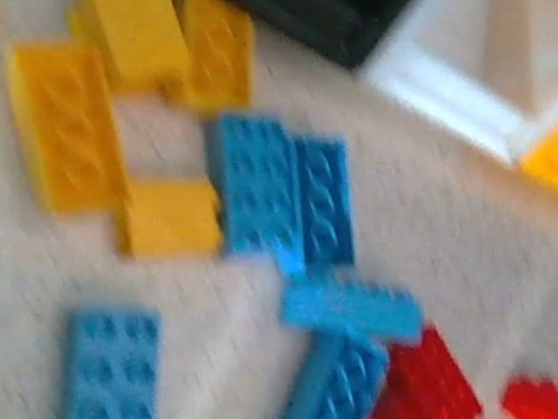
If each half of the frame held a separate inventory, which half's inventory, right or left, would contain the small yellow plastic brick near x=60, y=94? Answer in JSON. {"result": "left"}
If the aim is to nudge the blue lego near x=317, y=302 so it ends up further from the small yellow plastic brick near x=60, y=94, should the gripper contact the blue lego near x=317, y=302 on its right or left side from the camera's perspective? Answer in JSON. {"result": "left"}
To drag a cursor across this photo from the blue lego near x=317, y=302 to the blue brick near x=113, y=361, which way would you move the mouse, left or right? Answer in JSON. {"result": "left"}
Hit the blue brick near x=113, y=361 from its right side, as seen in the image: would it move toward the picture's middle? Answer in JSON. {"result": "no"}
